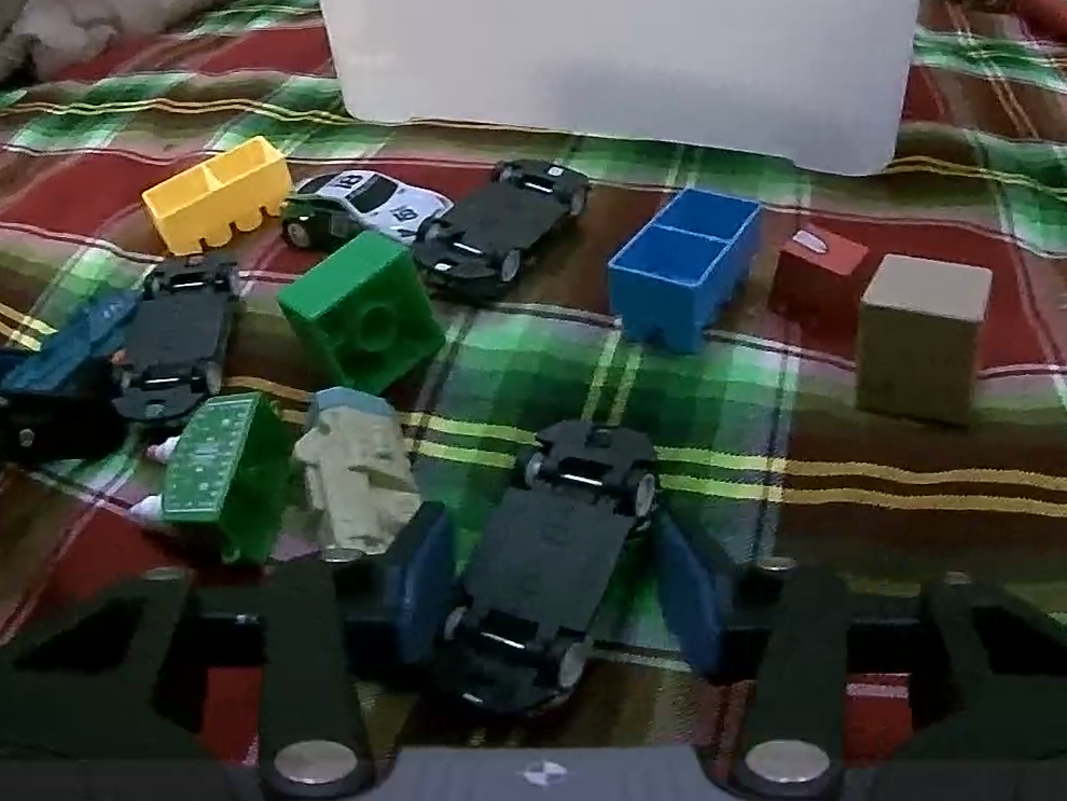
Would moving the black toy car near 480,243 rightward in the camera view bring it horizontally closer to the red cube near 821,277?
Yes.
An instruction says 'move ___ from the red cube near 821,277 to reach the green block near 360,311' in the camera's view. Which word would make it wrong, left or right?
Right.
